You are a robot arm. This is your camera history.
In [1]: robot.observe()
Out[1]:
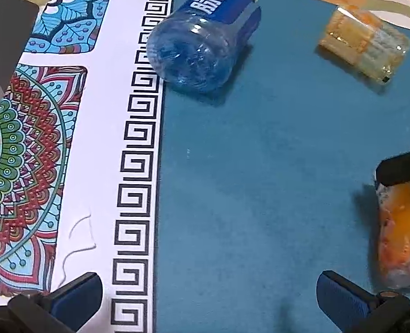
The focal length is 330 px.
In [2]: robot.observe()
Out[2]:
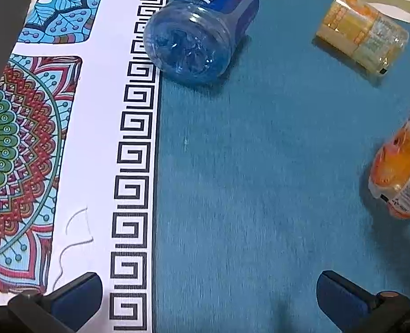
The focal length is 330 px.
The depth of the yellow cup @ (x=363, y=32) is 260mm.
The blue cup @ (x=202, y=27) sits 207mm from the camera.
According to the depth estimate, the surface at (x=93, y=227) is 194mm from the camera.
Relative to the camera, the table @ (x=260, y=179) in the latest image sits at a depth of 229mm.
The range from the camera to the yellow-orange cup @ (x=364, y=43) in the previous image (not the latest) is 265mm.
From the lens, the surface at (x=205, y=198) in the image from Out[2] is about 216mm away.
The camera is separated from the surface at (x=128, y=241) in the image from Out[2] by 194mm.
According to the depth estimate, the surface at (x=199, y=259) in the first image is 202mm from the camera.
